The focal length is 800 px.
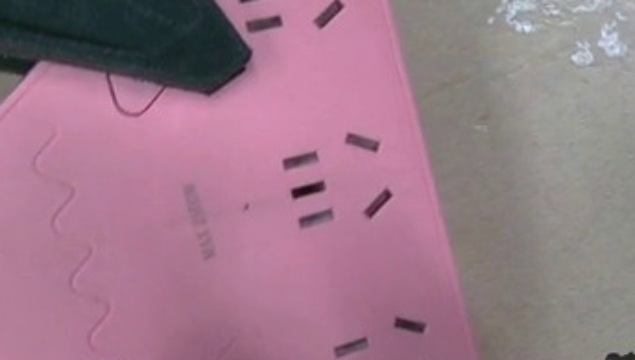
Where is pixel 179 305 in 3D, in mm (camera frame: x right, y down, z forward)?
(-27, 26, 163)

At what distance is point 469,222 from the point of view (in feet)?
0.687

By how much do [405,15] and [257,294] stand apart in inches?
3.66

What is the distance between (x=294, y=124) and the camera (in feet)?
0.552

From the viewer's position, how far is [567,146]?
0.205 m

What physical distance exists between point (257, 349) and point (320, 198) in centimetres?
3.4

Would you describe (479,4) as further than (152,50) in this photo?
Yes

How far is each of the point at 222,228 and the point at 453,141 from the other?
0.076 meters

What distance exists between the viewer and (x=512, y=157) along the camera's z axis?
0.208 metres

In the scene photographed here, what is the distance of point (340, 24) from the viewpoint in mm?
170

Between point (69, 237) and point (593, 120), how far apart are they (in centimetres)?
13.1

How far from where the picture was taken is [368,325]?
17.3cm

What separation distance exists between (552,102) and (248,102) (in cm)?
8.6

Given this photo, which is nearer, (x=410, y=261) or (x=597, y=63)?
(x=410, y=261)

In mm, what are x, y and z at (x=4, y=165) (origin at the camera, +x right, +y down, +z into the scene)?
(-58, -2, 156)

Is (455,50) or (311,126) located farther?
(455,50)

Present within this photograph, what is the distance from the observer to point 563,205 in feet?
0.668

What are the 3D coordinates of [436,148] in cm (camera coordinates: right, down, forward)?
(3.3, -0.8, 21.3)

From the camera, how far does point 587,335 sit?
0.199 meters

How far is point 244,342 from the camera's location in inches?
6.54

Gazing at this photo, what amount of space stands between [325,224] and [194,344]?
0.037m
